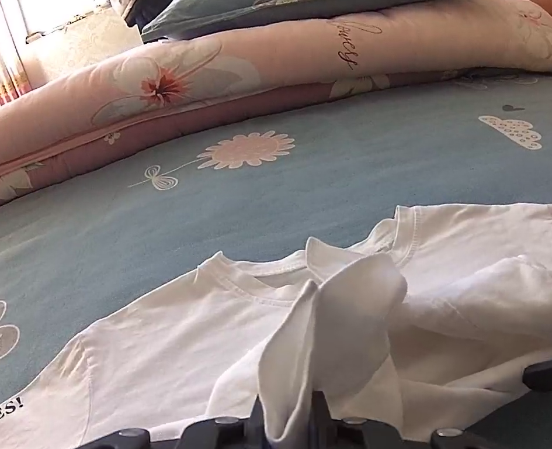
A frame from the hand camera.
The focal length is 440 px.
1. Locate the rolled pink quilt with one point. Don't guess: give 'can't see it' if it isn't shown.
(179, 96)
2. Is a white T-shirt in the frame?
yes
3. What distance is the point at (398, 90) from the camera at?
79.1 cm
